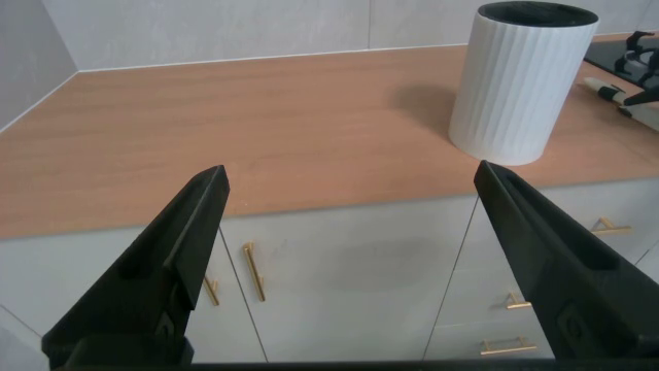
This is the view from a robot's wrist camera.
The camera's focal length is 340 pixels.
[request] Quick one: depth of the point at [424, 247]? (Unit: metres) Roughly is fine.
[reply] about 0.55 metres
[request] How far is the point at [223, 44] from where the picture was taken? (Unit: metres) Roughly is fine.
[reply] about 0.85 metres
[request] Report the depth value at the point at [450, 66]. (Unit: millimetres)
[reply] about 787 millimetres
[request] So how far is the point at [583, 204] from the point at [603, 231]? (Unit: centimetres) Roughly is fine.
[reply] about 10 centimetres
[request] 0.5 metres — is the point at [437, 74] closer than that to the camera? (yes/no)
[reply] no
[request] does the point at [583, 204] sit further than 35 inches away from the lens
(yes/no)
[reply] no
